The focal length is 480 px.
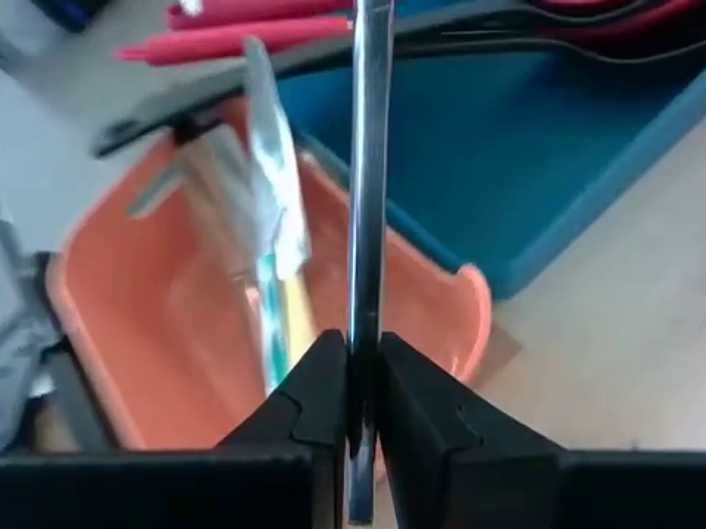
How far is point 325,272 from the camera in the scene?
0.936ft

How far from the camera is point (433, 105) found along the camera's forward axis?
0.310 meters

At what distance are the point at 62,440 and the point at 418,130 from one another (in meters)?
0.309

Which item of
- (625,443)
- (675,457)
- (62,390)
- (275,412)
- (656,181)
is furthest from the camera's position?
(62,390)

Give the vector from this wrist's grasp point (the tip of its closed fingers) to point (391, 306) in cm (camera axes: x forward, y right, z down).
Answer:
(15.2, 1.9, 0.3)

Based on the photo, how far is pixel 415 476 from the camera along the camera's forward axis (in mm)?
73

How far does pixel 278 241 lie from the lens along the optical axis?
0.240m

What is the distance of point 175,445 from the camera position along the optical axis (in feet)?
0.687

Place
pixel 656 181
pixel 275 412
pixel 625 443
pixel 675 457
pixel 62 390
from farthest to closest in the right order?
pixel 62 390 > pixel 656 181 > pixel 625 443 > pixel 275 412 > pixel 675 457

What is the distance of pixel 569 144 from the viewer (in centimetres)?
27.1

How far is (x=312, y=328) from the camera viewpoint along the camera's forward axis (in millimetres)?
238

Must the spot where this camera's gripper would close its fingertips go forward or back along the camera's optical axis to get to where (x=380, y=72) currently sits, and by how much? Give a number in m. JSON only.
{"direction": "back", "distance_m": 0.028}

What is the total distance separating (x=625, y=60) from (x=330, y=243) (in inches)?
7.55

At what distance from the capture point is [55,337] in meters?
0.314

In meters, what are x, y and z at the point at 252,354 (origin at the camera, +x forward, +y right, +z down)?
(0.278, -0.060, 0.054)

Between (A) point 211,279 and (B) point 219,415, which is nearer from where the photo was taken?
(B) point 219,415

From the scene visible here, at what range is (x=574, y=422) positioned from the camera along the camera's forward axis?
0.217 metres

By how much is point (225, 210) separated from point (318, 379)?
18.7 centimetres

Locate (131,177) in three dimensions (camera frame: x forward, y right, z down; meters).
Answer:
(0.264, -0.127, -0.050)

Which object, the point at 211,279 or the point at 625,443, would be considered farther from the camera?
the point at 211,279

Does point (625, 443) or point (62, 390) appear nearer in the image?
point (625, 443)

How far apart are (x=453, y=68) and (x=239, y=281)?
7.71 inches

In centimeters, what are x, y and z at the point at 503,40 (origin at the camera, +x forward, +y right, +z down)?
(26.6, 8.2, -12.2)

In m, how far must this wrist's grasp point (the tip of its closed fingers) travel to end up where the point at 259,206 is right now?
0.151

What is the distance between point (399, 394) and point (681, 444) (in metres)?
0.182

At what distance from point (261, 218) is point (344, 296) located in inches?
2.69

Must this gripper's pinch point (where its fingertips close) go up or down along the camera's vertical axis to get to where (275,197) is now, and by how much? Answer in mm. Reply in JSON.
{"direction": "up", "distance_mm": 54}
